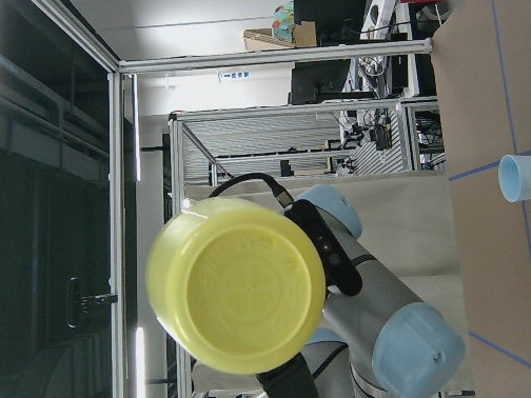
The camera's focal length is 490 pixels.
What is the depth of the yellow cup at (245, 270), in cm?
17.1
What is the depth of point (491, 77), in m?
1.022
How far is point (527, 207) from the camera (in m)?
0.908
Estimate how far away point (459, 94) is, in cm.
120.3
